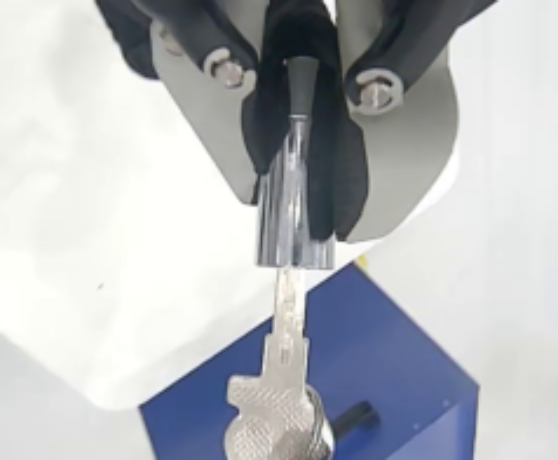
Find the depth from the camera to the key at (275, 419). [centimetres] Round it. 11 centimetres.
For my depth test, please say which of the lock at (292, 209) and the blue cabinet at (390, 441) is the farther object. The blue cabinet.
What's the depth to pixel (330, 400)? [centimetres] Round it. 65 centimetres.
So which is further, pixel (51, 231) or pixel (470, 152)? Pixel (470, 152).
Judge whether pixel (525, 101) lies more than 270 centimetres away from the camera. No.
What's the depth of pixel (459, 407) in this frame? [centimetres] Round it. 64 centimetres.
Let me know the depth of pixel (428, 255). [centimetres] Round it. 190 centimetres.
